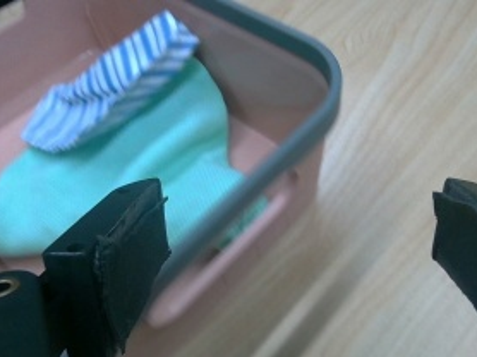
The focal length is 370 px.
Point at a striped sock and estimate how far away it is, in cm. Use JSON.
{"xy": [107, 81], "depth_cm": 23.5}
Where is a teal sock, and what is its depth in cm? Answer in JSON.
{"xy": [151, 162], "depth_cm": 21.8}
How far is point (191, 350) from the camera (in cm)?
19.6
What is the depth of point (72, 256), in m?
0.07
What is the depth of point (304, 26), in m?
0.33
